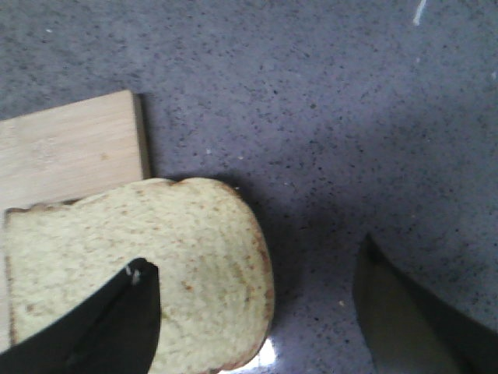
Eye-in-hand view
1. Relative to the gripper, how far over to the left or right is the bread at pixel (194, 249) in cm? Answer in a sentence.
The lateral offset of the bread at pixel (194, 249) from the gripper fingertips is 3.2 centimetres left.
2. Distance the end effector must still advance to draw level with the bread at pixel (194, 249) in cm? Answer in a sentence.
Moving straight along its axis, the tool tip reaches the level of the bread at pixel (194, 249) after 8.6 centimetres.
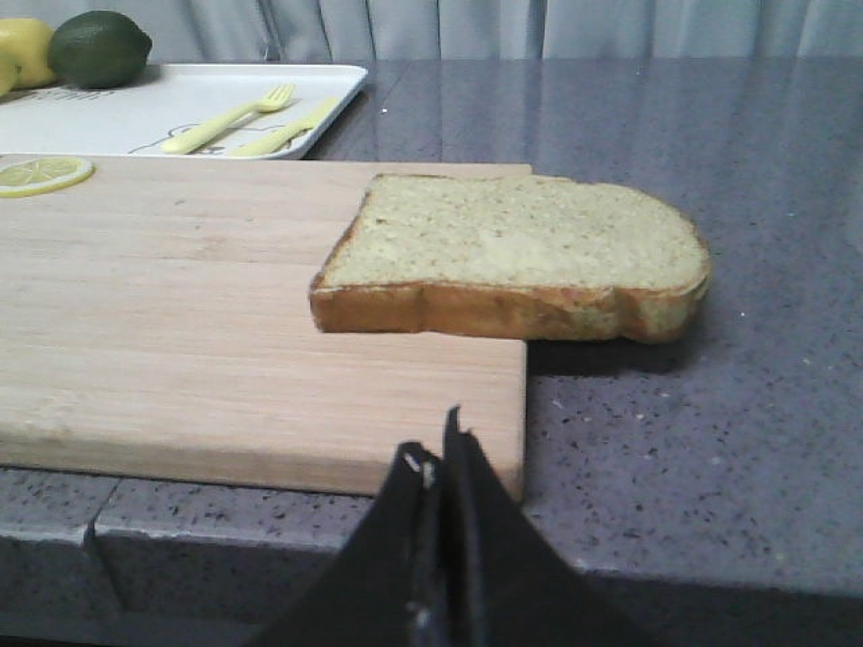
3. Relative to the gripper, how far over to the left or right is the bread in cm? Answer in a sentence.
The lateral offset of the bread from the gripper fingertips is 3.1 centimetres right.
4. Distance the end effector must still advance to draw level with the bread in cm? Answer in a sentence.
Moving straight along its axis, the tool tip reaches the level of the bread after 14.4 centimetres.
